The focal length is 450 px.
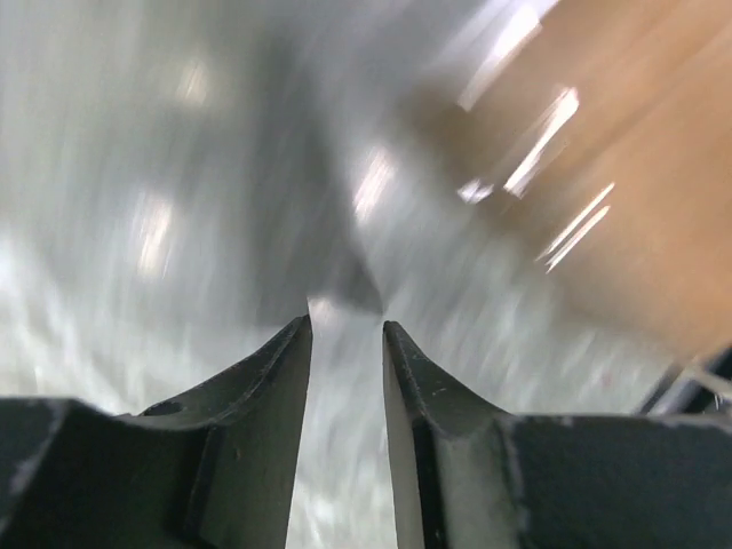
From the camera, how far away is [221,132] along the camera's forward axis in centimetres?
12.5

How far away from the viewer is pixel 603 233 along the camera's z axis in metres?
0.165

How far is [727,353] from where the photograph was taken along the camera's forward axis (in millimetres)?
208

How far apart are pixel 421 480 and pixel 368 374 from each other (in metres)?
0.109

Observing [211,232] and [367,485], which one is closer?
[211,232]

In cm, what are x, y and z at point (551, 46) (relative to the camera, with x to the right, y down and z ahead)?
(5.6, -6.9, 13.1)

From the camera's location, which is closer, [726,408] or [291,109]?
[291,109]

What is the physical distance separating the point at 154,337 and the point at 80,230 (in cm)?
4.1

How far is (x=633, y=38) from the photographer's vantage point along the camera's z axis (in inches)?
5.31

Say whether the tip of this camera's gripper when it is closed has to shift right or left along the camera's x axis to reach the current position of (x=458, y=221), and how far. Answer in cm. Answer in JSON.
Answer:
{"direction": "right", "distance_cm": 3.7}

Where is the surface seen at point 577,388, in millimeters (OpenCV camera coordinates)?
(95, 49, 198)

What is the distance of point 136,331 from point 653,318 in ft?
0.663

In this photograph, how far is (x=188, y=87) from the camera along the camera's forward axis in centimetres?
11.8

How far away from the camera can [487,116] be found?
13.7 cm

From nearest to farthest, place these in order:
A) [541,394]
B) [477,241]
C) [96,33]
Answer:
[96,33] → [477,241] → [541,394]

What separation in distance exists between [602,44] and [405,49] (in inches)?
2.43

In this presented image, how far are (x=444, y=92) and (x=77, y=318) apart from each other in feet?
0.436

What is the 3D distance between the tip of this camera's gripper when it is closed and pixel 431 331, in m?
0.037

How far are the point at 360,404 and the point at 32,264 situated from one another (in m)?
0.120

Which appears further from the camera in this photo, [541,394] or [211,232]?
[541,394]

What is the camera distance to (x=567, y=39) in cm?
13.1

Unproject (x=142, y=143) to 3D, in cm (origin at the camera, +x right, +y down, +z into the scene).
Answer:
(-6.1, -3.7, 12.2)

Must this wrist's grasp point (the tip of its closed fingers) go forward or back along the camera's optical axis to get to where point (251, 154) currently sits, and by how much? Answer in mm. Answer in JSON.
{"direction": "back", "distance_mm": 21}

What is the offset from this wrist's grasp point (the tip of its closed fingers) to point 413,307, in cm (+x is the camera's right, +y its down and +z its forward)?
(2.4, -0.7, 1.3)

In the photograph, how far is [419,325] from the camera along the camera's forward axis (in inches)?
6.56

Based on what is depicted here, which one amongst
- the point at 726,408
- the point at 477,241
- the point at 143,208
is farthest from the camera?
the point at 726,408

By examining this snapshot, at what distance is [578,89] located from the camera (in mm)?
139
